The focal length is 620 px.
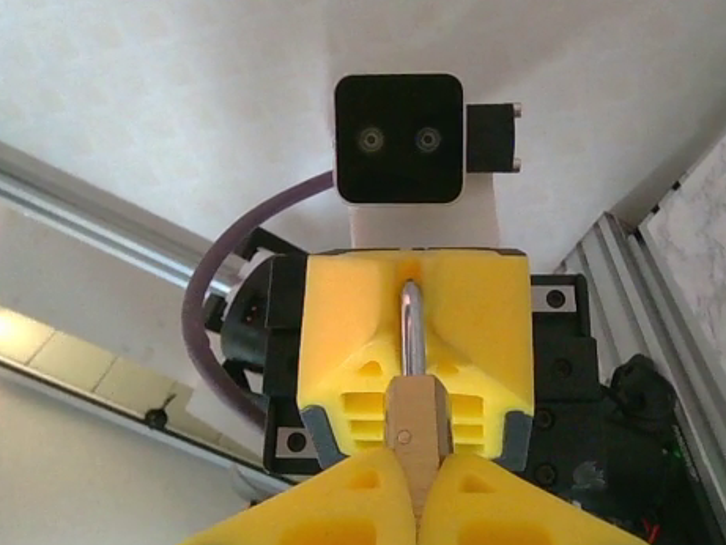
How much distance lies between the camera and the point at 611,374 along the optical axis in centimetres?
51.2

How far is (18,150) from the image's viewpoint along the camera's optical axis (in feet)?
2.27

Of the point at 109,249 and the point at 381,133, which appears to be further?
the point at 109,249

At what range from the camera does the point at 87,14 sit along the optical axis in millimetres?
591

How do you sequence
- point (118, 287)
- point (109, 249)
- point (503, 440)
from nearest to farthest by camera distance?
point (503, 440), point (109, 249), point (118, 287)

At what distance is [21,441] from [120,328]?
1183 mm

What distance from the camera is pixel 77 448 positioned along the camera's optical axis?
2.91 m

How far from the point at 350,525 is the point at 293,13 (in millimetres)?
562

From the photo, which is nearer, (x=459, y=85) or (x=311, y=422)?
(x=311, y=422)

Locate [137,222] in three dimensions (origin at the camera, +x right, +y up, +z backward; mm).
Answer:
(-255, 57, -725)

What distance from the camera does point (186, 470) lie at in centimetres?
301.6

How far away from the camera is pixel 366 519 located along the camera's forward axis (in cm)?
7.3

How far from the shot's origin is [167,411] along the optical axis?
3.14m

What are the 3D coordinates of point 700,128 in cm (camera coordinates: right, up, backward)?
(33.1, 14.2, -57.7)

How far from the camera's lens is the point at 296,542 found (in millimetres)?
73

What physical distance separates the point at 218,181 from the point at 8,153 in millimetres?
230

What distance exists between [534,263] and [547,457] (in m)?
0.55

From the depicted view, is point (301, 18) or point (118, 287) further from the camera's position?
point (118, 287)

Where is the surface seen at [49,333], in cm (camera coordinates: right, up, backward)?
(-153.2, -29.4, -317.7)

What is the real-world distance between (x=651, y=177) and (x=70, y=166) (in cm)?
62.2

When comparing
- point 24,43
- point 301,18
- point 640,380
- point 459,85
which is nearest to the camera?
point 459,85

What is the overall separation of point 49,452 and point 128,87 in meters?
2.68

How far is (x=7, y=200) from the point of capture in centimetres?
71.2
